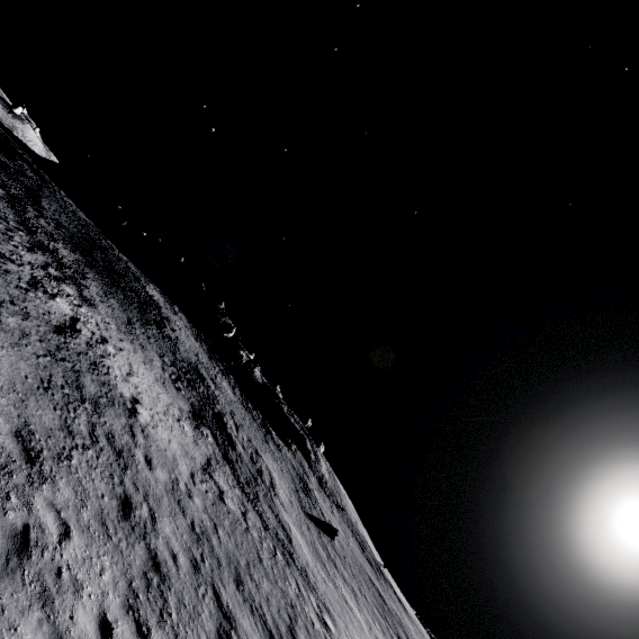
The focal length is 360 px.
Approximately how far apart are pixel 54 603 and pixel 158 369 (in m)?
21.2

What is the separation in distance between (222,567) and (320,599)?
1218 centimetres

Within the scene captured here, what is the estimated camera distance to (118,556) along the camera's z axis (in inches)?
301

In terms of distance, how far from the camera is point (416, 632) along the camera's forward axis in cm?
5097

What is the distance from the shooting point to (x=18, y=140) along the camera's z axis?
203 feet

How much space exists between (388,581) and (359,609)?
118ft

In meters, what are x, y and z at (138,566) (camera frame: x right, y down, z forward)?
(-4.03, 5.49, 8.03)

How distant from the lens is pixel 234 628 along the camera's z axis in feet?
32.7

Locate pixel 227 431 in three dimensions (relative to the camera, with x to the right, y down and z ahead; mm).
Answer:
(-7921, 9605, 30834)

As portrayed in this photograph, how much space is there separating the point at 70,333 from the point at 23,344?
472 cm

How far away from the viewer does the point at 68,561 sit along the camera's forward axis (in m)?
6.22

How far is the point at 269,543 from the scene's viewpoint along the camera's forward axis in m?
19.6

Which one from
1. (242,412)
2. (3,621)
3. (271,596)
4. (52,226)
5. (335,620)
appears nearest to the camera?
(3,621)

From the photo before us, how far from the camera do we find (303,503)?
3892 centimetres

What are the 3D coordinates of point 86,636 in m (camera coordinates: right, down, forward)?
(-3.54, 4.78, 5.46)

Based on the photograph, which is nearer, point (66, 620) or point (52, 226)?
point (66, 620)

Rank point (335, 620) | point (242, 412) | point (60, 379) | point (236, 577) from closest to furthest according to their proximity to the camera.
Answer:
point (60, 379)
point (236, 577)
point (335, 620)
point (242, 412)

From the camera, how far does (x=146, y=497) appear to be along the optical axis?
10919mm

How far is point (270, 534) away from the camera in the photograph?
21273mm

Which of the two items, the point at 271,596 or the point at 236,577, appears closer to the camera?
the point at 236,577

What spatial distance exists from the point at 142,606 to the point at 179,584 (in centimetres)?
207

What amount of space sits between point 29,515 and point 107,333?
16.1 meters

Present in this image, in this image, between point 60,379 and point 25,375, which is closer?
point 25,375
